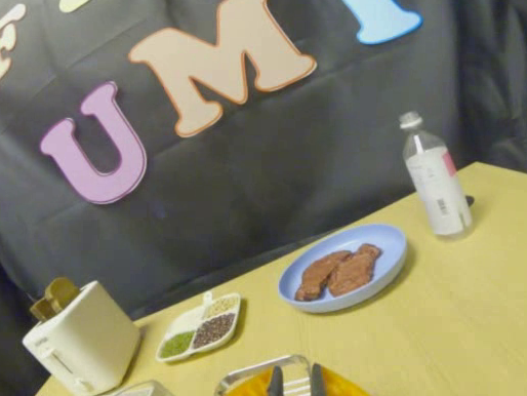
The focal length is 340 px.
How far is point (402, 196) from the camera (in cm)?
76.6
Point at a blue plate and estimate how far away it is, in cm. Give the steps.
Pixel: (378, 234)
Edges: (285, 299), (405, 239)
Apparent size = √((405 − 285)² + (299 − 239)²) = 134 px
Real size ≈ 19.9 cm
Distance = focal length × real size ÷ apparent size = 340 × 19.9 ÷ 134 = 50.5 cm
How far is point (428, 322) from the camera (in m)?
0.32
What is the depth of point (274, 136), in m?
0.73
